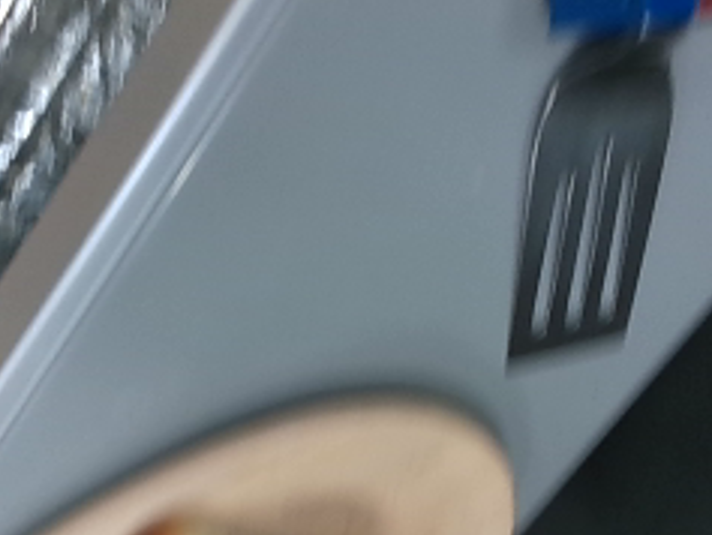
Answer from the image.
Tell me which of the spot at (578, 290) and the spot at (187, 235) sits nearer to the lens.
the spot at (187, 235)
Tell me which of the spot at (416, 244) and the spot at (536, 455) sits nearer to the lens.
the spot at (416, 244)
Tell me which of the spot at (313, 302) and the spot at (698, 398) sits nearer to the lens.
the spot at (313, 302)
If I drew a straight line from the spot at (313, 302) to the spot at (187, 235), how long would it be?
41 mm
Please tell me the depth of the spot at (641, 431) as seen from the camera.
475 mm
